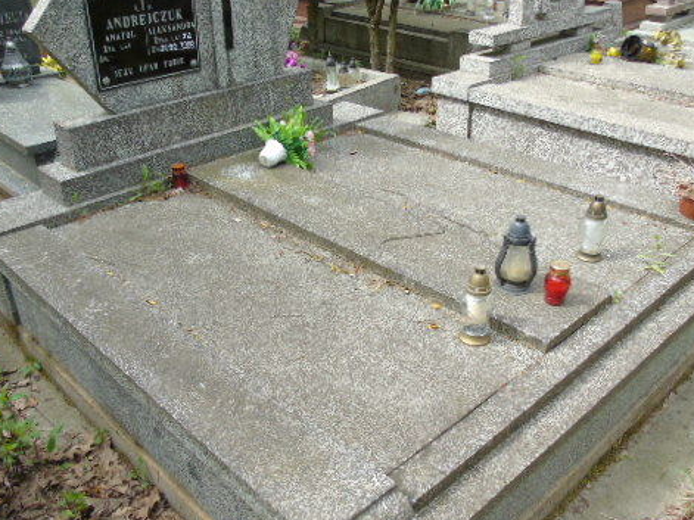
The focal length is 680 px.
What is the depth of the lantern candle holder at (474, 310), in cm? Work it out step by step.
Edges: (477, 267), (475, 346)
Physical span: about 20.4 cm
Span in the image = sqrt((477 - 475)^2 + (346 - 267)^2) = 79 px
Depth = focal length * physical span / span in the image = 680 * 20.4 / 79 = 175.6 cm
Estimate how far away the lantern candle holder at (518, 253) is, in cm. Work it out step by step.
Edges: (517, 215), (517, 291)
Physical span: about 21.3 cm
Span in the image = 291 - 215 = 76 px
Depth = focal length * physical span / span in the image = 680 * 21.3 / 76 = 190.6 cm
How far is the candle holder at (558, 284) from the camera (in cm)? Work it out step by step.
Edges: (557, 261), (557, 306)
Physical span: about 13.0 cm
Span in the image = 306 - 261 = 45 px
Depth = focal length * physical span / span in the image = 680 * 13.0 / 45 = 196.4 cm
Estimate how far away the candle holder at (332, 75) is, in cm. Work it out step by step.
Edges: (329, 53), (329, 93)
Physical span: about 21.2 cm
Span in the image = 93 - 53 = 40 px
Depth = focal length * physical span / span in the image = 680 * 21.2 / 40 = 360.4 cm
